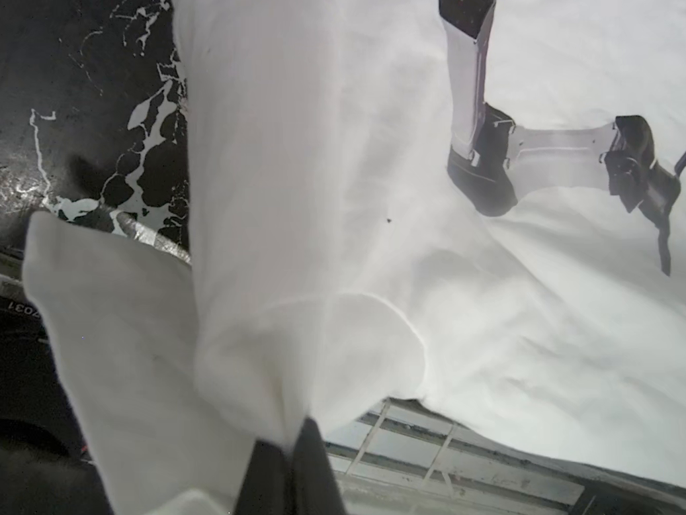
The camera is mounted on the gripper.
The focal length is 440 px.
What's the camera depth reading for the spot at column 484, row 200? No need to be exact.
approx. 29 cm
Where along the depth axis is the spot at column 20, row 400, counting from the camera? No need to be exact.
approx. 20 cm
Based on this photo, what's the distance between the spot at column 71, row 470 and the spot at column 613, row 62? No need to be exact.
approx. 38 cm
Is the spot at column 613, row 62 further back in the scene than the spot at column 252, row 472?
yes
Which is nearer in depth, the spot at column 71, row 470 or the spot at column 532, row 138?
the spot at column 71, row 470
Can you tell how far the spot at column 550, row 132 is from the camera? No need to be exact.
approx. 31 cm
Estimate the true distance between the spot at column 550, row 132 and the spot at column 252, row 472. No need to be exact.
approx. 29 cm
